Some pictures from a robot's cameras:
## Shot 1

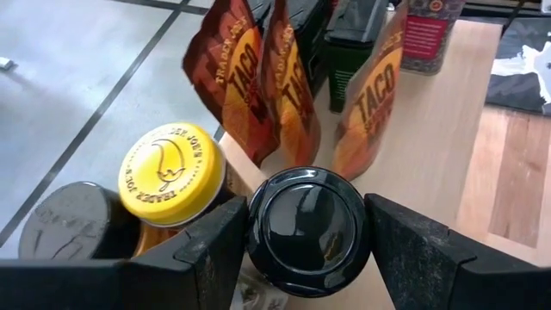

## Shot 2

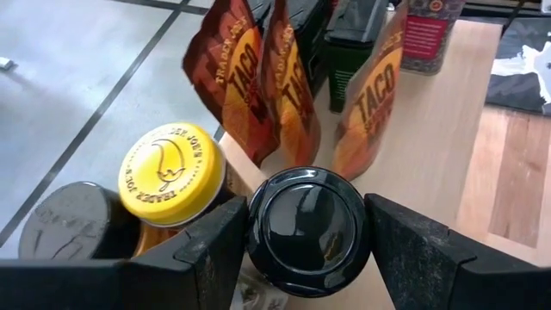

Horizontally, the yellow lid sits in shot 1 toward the left.
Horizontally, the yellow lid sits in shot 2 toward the left.
